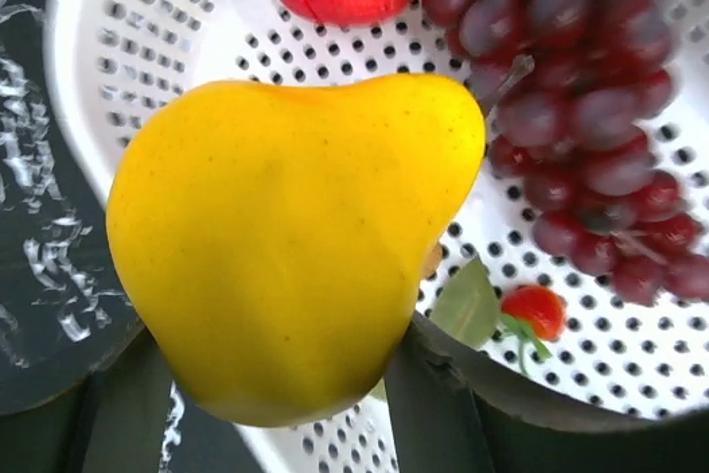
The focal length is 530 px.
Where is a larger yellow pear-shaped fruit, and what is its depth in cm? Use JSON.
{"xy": [276, 213], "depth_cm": 9.2}
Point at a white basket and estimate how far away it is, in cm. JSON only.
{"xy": [166, 8], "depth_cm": 25.0}
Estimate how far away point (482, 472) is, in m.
0.069
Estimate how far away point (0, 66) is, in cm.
33.0
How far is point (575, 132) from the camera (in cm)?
18.5
